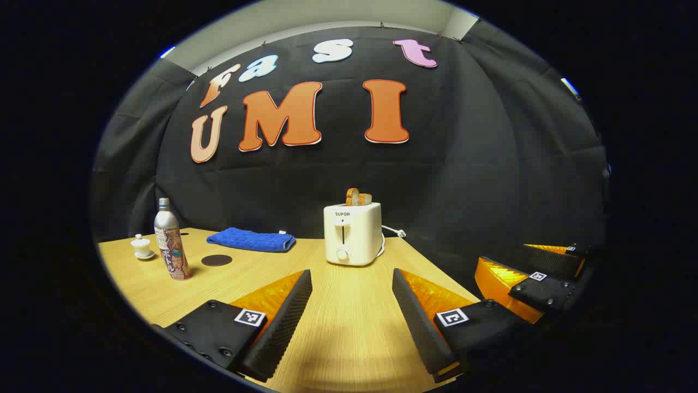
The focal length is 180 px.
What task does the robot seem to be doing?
Probably handling bread at a toaster.
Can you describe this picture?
A fisheye view shows gripper jaws over a wooden table with several household items on it, in front of a black curtain with colorful letters.
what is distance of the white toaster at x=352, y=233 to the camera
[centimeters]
About 39.9cm.
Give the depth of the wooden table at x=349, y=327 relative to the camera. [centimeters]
About 18.4cm.
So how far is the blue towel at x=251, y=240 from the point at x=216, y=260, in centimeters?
About 17.2cm.
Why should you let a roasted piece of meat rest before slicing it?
Resting helps the meat hold on to its juices, so less runs out when you cut it.
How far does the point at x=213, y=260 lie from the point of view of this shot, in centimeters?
About 35.8cm.
